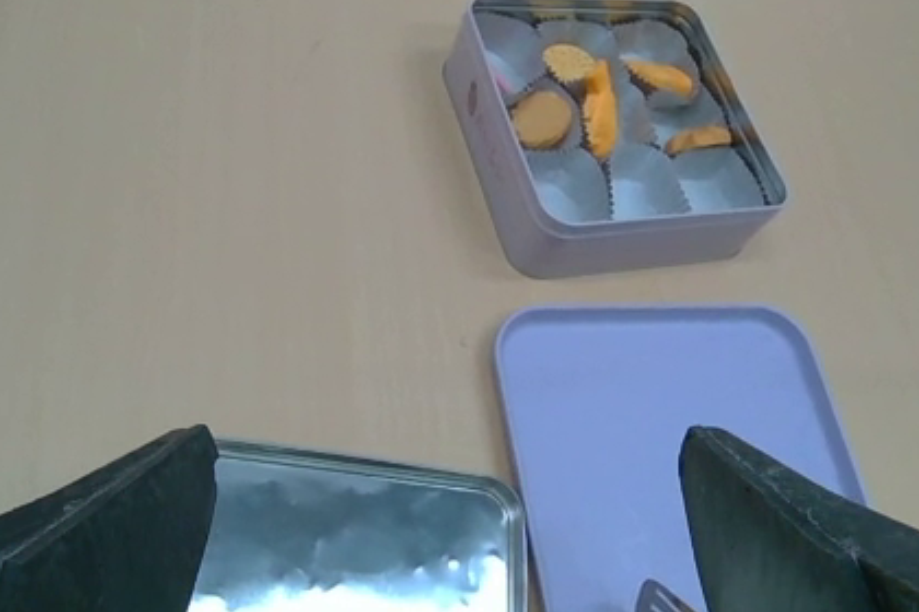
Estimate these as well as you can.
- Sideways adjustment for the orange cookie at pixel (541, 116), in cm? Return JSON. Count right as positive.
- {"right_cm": 5}
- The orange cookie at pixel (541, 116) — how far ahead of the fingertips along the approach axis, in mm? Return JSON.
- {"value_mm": 378}
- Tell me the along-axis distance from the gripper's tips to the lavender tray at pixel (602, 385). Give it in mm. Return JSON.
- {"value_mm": 217}
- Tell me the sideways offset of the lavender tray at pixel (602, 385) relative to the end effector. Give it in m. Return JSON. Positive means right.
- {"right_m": 0.08}
